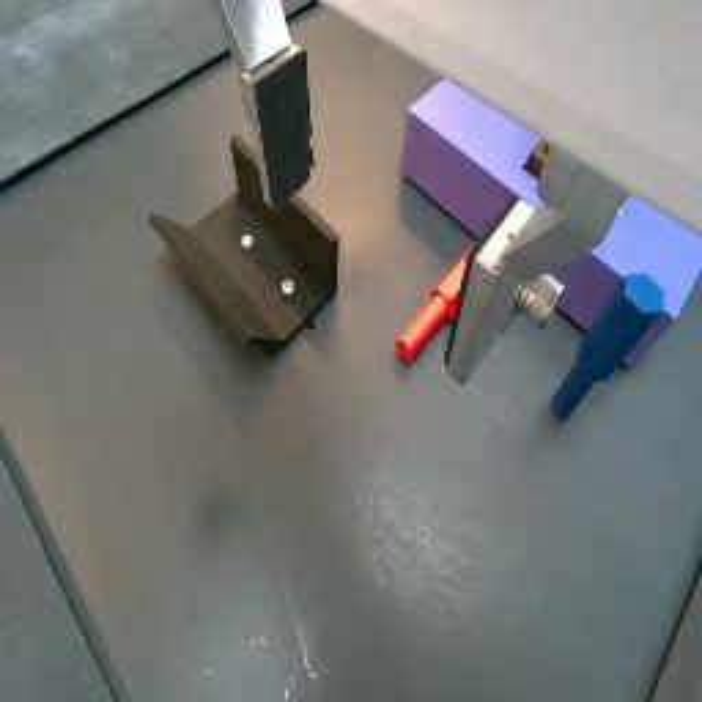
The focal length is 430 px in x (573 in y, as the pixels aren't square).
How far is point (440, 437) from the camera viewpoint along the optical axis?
297 millimetres

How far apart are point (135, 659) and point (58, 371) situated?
0.165 m

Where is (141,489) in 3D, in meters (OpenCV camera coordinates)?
(-0.131, 0.067, 0.275)

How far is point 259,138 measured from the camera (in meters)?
0.157

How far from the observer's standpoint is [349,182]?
39.9cm

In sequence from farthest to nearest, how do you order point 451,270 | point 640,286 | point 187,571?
1. point 451,270
2. point 187,571
3. point 640,286

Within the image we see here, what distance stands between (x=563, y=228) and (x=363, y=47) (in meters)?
0.476

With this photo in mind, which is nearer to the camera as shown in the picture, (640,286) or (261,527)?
(640,286)

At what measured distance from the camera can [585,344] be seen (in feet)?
0.857

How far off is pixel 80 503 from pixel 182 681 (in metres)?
0.108

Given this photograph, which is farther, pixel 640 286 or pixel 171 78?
pixel 171 78

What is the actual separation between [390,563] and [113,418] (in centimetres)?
20.1

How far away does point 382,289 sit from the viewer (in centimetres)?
34.8

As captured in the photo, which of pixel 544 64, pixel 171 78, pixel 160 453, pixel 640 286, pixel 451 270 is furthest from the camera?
pixel 171 78

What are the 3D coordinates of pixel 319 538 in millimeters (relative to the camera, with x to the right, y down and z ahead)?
(-15, 88, 266)

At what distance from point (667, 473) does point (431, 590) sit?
0.588 feet

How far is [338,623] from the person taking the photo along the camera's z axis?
247 millimetres

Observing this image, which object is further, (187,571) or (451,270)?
(451,270)

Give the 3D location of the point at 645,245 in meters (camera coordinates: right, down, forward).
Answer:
(0.216, -0.056, 0.303)

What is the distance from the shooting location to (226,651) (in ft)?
0.785

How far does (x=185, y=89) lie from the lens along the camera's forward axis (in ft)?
1.482

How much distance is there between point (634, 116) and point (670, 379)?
1.116 ft

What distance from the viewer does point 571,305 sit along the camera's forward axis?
0.330 m
